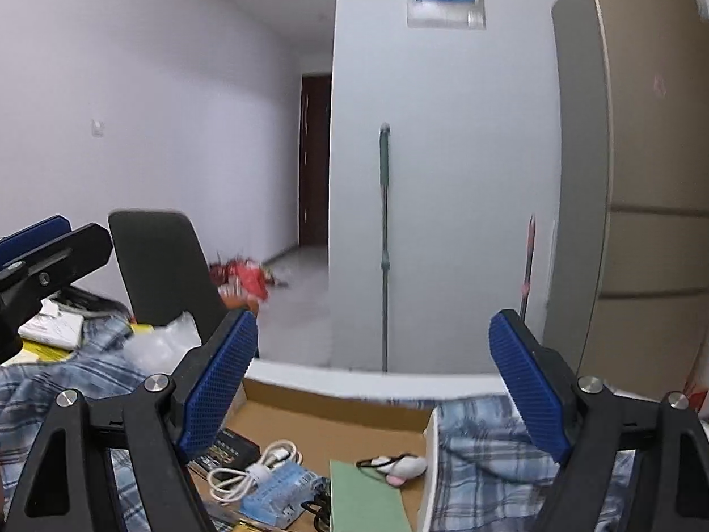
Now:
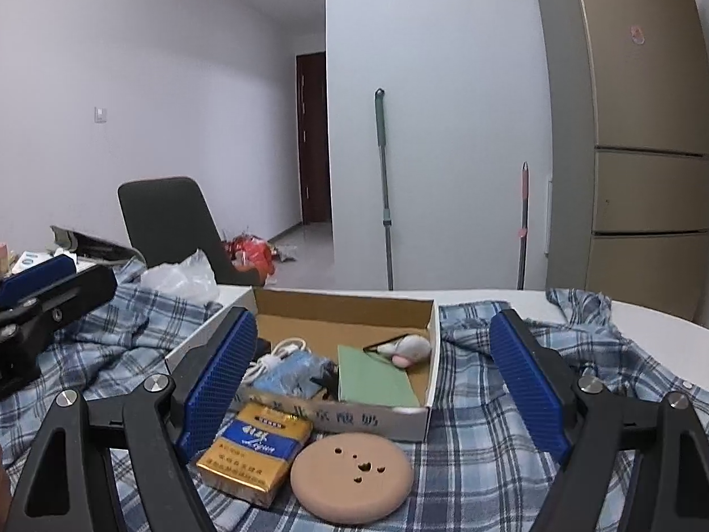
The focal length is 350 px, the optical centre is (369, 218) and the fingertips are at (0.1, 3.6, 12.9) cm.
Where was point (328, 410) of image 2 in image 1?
out of view
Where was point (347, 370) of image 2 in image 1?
[340, 495]
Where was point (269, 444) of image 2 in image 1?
out of view
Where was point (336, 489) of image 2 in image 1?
out of view
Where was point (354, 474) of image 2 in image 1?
out of view
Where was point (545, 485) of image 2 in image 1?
out of view
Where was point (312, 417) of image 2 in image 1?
out of view
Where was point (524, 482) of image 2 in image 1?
out of view
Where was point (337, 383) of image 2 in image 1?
[329, 510]
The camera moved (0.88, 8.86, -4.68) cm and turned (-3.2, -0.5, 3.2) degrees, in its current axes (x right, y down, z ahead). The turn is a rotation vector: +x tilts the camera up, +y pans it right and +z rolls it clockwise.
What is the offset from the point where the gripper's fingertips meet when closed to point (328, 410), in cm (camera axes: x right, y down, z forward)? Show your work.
In image 1: out of view, so can't triangulate
Depth ~ 23.1 cm
Right of the camera ~ -3.1 cm
Down from the camera ~ 14.3 cm
Offset = (right, down, depth) - fingertips = (-3.1, 14.3, 23.1) - (0.1, 3.6, 12.9) = (-3.2, 10.7, 10.2) cm
Is that point where the fingertips would close? no
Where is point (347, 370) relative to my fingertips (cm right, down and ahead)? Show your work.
In image 1: (340, 495)
Lens distortion: too large to triangulate
Depth ~ 28.2 cm
Right of the camera ~ -1.9 cm
Down from the camera ~ 13.2 cm
Offset = (right, down, depth) - fingertips = (-1.9, 13.2, 28.2) - (0.1, 3.6, 12.9) = (-2.0, 9.6, 15.3) cm
Is that point where the fingertips would close? no
